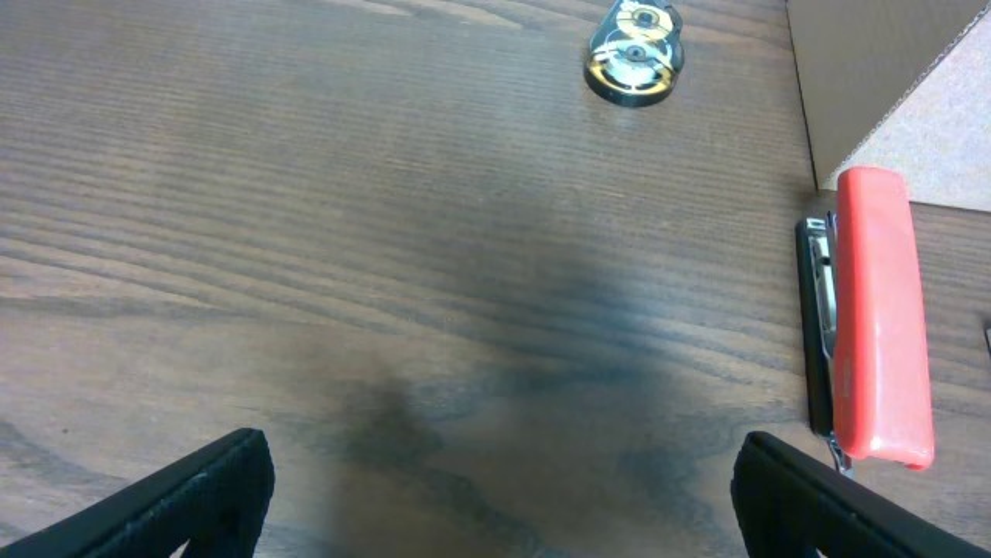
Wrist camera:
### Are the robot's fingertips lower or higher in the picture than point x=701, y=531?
higher

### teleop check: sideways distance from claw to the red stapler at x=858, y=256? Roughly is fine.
5 in right

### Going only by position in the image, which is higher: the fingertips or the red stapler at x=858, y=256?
the red stapler at x=858, y=256

